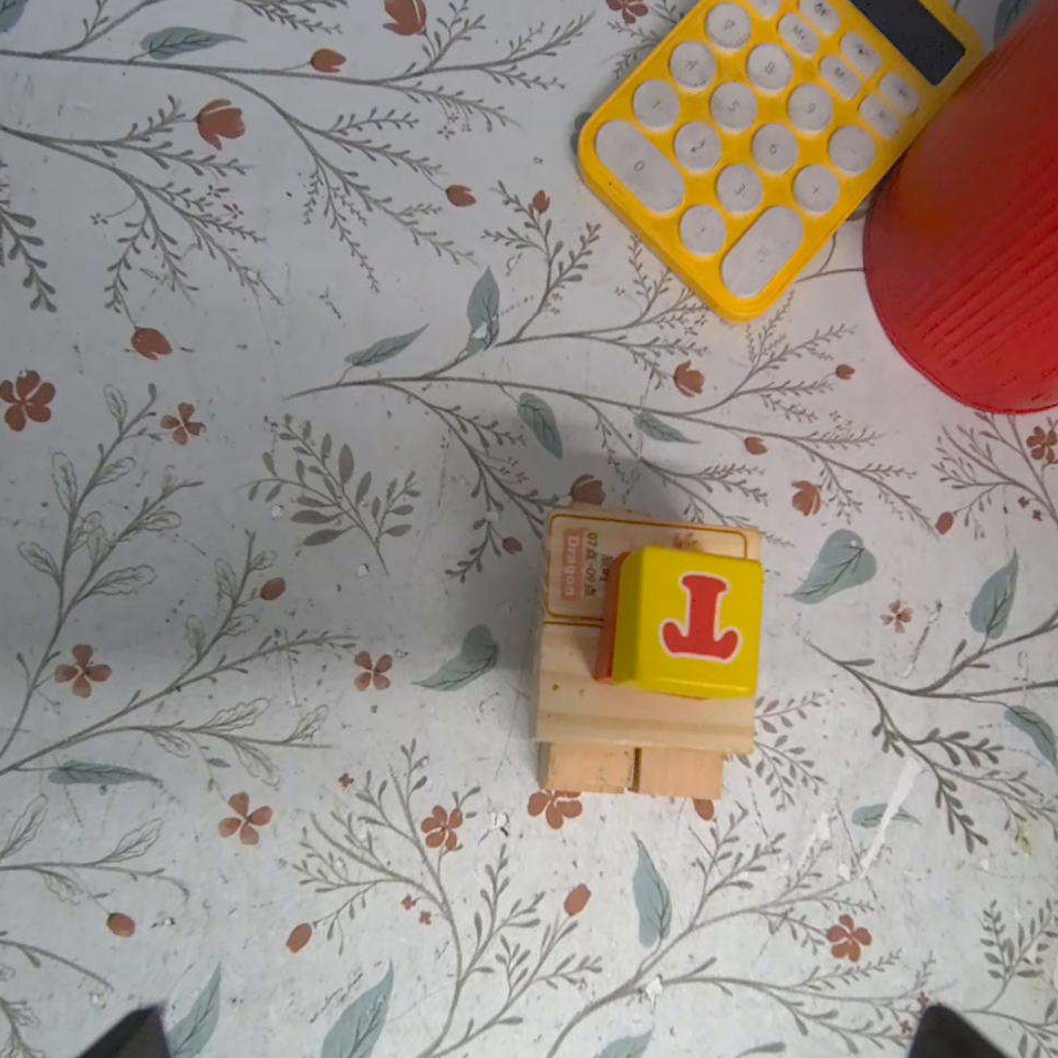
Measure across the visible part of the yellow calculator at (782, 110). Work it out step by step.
Actual size ≈ 8.7 cm
Edges: (684, 18), (870, 192)
Size in pixels = √((870 − 684)² + (192 − 18)²) = 255 px
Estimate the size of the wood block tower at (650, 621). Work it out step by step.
Actual size ≈ 7.2 cm
Edges: (640, 792), (657, 518)
Size in pixels = √((657 − 640)² + (792 − 518)²) = 275 px
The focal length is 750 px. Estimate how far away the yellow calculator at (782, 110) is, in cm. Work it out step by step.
Distance from the camera = focal length × actual size / size in pixels = 750 × 8.7 / 255 = 25.6 cm
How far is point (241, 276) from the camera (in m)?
0.241
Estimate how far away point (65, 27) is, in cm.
24.3
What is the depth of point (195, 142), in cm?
24.4
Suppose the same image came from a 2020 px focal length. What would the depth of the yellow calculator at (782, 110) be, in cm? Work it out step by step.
Distance from the camera = focal length × actual size / size in pixels = 2020 × 8.7 / 255 = 68.9 cm
